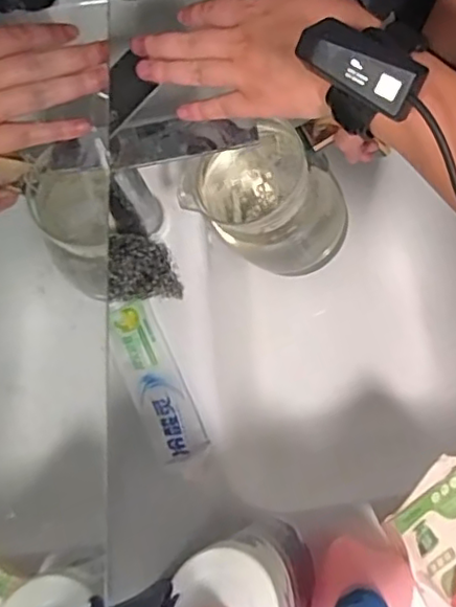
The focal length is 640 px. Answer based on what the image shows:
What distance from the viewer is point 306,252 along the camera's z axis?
0.66 metres

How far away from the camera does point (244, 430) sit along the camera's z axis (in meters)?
0.67

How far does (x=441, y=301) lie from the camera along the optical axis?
2.226 feet

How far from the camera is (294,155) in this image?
60.7 centimetres

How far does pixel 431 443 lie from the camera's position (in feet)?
1.98

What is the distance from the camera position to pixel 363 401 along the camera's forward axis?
0.67 m

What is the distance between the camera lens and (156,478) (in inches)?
25.00

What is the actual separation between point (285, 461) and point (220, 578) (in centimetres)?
27.0

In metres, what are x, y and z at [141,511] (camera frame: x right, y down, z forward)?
(-0.068, 0.171, 0.615)

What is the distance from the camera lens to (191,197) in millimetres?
588

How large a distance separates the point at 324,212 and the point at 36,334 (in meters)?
0.36

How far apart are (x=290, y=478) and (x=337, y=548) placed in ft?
0.29

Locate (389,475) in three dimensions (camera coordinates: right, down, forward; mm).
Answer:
(146, 148, 591)

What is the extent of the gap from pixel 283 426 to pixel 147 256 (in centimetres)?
21.7

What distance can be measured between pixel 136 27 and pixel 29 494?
512 millimetres

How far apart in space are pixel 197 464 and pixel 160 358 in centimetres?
9.8

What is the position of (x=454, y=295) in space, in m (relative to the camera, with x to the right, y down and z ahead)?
(0.246, -0.008, 0.675)

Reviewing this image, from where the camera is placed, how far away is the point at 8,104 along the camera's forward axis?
454 mm
